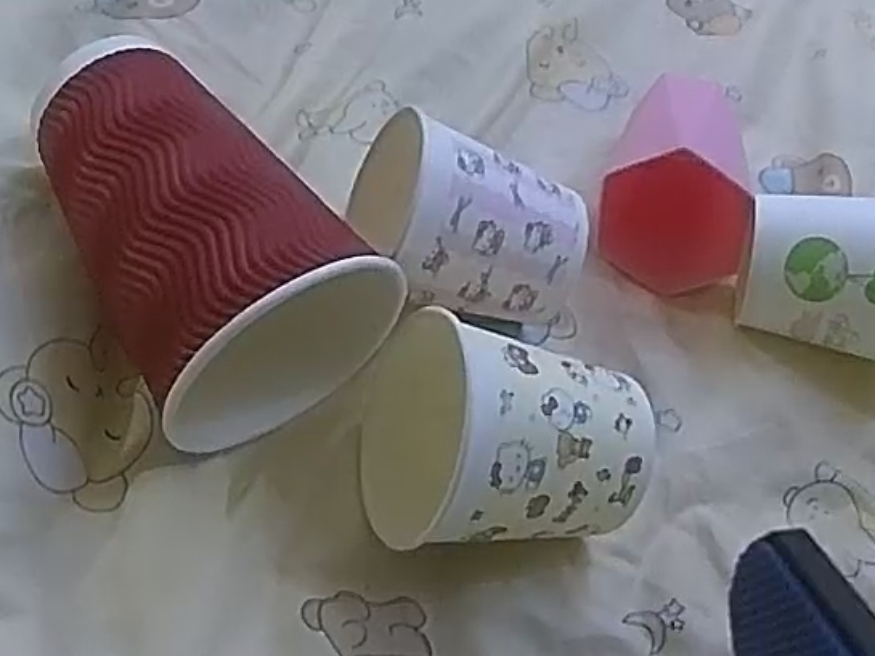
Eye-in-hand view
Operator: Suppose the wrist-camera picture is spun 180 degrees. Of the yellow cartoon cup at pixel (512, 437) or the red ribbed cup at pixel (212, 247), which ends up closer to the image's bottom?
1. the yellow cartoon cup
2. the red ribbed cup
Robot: 2.
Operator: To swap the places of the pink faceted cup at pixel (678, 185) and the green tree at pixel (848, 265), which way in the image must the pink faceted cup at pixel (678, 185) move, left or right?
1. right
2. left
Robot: 1.
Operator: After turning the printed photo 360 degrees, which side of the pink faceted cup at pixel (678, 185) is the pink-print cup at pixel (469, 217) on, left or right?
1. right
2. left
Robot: 2.
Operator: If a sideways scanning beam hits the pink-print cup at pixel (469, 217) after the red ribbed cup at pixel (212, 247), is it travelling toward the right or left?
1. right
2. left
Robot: 1.
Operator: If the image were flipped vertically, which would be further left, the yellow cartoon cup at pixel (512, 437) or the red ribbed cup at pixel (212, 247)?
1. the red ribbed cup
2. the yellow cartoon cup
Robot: 1.
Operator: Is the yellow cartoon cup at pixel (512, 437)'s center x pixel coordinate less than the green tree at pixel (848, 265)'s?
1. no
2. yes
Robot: 2.
